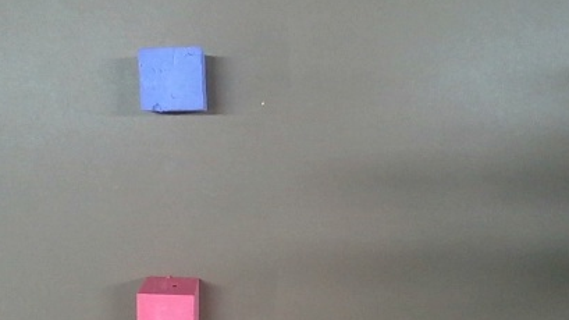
Quick check: is the purple-blue cube seen at <173, 71> more than 0.025 meters wide? True or false?
True
In the photo, compared with the purple-blue cube seen at <173, 71>, is the pinkish-red cube seen at <166, 298> down or up?
Down
